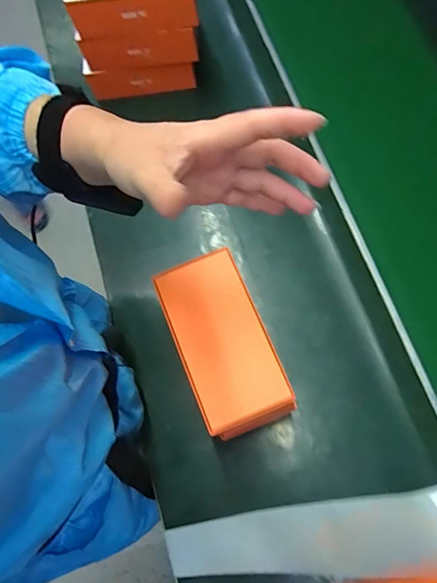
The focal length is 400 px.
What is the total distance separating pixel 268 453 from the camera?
517mm

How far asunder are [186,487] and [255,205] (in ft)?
1.25

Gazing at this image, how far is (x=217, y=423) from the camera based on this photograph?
1.233 feet

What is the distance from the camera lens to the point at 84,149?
300mm

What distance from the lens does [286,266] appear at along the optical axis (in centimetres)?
61.1

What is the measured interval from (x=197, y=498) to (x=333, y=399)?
0.742 feet

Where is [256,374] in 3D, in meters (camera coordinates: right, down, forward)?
(0.039, 0.084, 0.390)

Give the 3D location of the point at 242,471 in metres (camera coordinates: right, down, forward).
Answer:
(0.033, 0.242, 0.512)

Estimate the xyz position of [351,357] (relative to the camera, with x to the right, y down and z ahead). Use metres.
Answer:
(0.190, 0.095, 0.548)

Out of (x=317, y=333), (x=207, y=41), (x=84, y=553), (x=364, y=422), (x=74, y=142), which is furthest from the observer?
(x=207, y=41)

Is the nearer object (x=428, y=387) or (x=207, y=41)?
(x=428, y=387)

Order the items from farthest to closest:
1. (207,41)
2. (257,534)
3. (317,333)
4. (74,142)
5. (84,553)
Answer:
(207,41), (317,333), (84,553), (257,534), (74,142)

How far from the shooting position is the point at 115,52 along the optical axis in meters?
0.70

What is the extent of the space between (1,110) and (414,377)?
21.51 inches

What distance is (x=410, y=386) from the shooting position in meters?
0.53

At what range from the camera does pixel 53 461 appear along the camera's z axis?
0.956 feet

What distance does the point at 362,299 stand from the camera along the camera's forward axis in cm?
58.3

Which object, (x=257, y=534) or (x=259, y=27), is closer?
(x=257, y=534)

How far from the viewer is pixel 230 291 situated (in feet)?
1.40

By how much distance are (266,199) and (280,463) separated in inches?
14.12

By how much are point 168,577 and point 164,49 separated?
1244mm

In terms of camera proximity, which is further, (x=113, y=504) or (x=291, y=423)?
(x=291, y=423)

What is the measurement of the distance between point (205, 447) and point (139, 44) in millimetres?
630
